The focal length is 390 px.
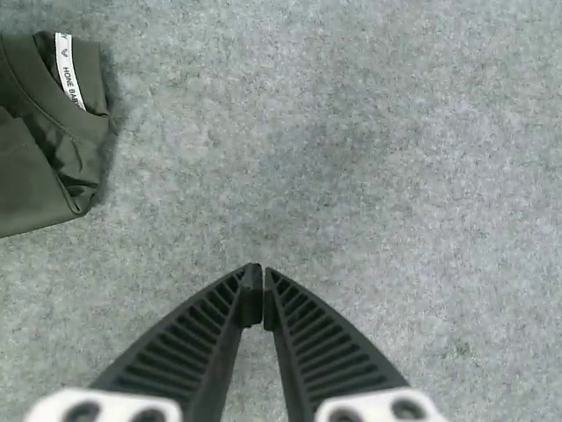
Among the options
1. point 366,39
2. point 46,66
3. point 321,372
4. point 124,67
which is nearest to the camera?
point 321,372

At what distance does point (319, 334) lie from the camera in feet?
0.324

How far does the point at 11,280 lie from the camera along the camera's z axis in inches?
10.46

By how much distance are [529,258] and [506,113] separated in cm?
13.5

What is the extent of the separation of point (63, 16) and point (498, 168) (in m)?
0.377

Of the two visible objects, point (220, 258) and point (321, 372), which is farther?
point (220, 258)

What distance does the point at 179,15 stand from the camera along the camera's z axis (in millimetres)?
304

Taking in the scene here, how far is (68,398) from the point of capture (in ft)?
0.233

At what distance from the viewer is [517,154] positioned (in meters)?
0.370

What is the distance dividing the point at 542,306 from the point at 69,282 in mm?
397

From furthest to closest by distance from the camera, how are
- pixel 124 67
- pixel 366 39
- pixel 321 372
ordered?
pixel 366 39
pixel 124 67
pixel 321 372

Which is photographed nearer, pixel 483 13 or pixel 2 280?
pixel 2 280

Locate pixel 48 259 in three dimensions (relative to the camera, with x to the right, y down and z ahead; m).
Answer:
(-0.165, 0.033, 0.272)

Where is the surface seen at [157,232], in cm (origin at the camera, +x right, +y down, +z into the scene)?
(-9.7, 1.5, 29.0)

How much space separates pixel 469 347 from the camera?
346 millimetres

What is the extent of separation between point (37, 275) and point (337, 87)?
0.265 meters

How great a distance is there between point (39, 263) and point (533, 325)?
1.344 ft

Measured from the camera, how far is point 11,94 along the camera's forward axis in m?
0.258

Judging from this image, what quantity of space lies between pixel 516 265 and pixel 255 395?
0.847 feet

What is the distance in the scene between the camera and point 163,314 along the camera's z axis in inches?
11.29

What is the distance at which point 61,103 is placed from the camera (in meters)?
0.262

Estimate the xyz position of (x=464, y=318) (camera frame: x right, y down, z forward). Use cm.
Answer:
(15.3, 9.4, 34.7)

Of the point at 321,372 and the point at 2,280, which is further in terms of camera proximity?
the point at 2,280
